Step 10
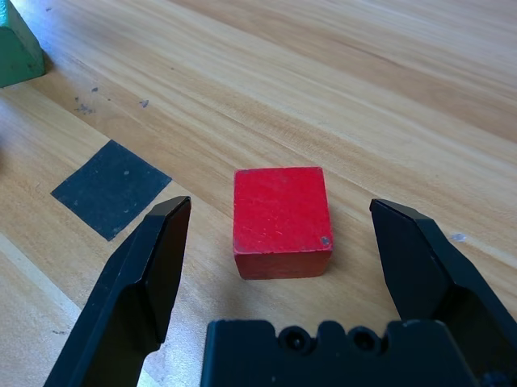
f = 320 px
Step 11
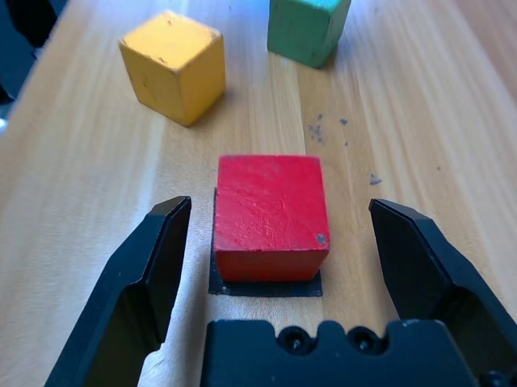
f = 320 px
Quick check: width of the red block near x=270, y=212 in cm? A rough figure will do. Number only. 4
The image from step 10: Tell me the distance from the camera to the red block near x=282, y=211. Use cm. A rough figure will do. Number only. 13
